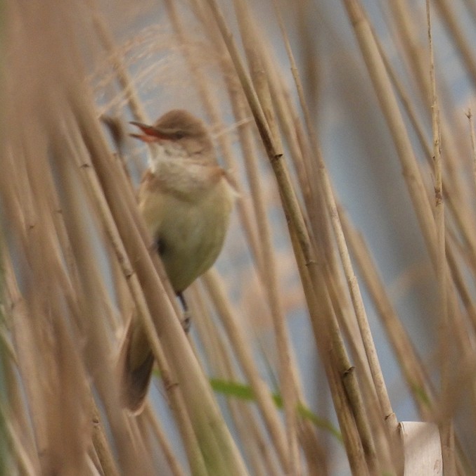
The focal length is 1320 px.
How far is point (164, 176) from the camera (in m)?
0.74
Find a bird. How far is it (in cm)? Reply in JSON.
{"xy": [175, 226], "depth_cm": 74.5}
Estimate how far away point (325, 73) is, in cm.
40.5
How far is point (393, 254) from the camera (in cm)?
39.1
